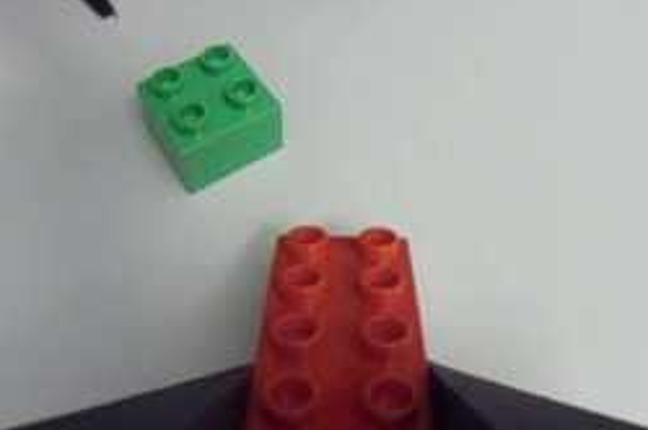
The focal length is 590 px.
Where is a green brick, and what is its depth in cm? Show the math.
Pixel: (213, 115)
Opposite edges: (155, 141), (264, 87)
Size in pixels = sqrt((264 - 155)**2 + (141 - 87)**2) = 122 px
Actual size ~ 3.4 cm
Distance = focal length * actual size / size in pixels = 590 * 3.4 / 122 = 16.4 cm
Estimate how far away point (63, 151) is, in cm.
16.9
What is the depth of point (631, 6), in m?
0.23
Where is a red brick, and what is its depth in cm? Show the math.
Pixel: (343, 361)
Opposite edges: (252, 367), (426, 367)
Size in pixels = 426 - 252 = 174 px
Actual size ~ 3.2 cm
Distance = focal length * actual size / size in pixels = 590 * 3.2 / 174 = 10.9 cm
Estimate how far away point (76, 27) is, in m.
0.20
